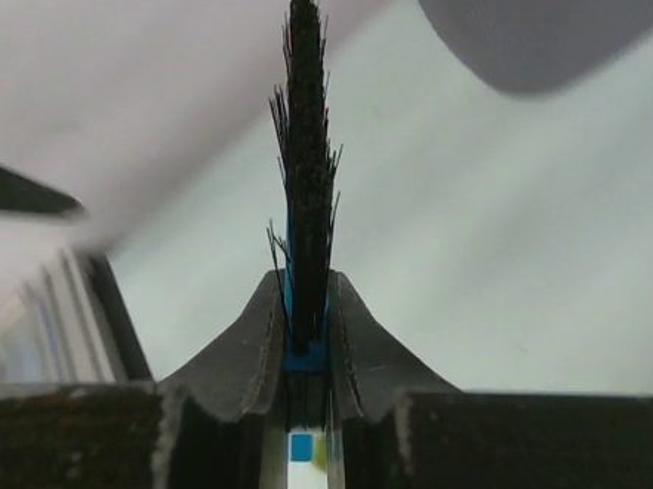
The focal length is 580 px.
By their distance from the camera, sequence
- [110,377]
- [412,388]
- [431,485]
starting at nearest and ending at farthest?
1. [431,485]
2. [412,388]
3. [110,377]

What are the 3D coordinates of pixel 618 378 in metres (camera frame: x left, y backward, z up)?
(-0.184, -0.370, -0.084)

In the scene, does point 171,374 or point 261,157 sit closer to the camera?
point 171,374

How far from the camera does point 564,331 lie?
39.6 centimetres

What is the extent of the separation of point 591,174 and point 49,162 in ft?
1.716

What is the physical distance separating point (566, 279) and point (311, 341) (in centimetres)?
35.4

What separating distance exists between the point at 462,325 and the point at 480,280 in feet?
0.120

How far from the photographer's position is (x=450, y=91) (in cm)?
52.0

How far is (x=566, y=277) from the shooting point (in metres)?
0.410

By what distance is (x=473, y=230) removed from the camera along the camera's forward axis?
45.6 cm

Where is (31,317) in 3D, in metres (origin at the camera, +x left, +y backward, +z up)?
(0.341, -0.652, -0.084)

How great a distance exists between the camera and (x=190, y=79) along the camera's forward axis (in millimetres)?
608

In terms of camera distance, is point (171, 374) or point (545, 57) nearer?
point (545, 57)

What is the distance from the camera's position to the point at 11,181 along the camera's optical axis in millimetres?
193

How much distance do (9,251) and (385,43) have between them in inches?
19.15

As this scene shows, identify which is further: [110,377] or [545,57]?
[110,377]

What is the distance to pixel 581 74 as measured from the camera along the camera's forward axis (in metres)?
0.464

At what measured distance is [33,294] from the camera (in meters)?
0.668

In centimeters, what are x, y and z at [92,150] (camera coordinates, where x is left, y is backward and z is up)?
(25.6, -61.1, 10.4)

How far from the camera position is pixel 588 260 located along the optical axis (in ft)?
1.337

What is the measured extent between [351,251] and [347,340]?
0.405 meters

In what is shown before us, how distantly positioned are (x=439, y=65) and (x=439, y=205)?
14.9cm

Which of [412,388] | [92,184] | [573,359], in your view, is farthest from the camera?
[92,184]
